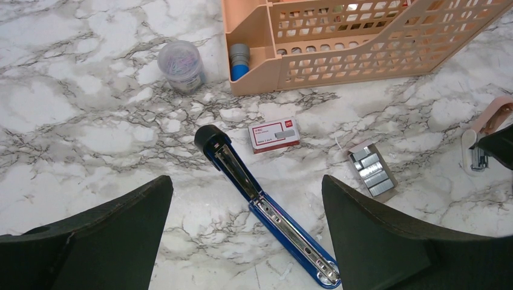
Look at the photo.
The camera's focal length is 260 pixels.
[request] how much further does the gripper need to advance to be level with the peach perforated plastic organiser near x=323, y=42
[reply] 320 mm
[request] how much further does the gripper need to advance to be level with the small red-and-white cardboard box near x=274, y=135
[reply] 170 mm
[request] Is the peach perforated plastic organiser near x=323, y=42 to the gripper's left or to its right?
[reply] right
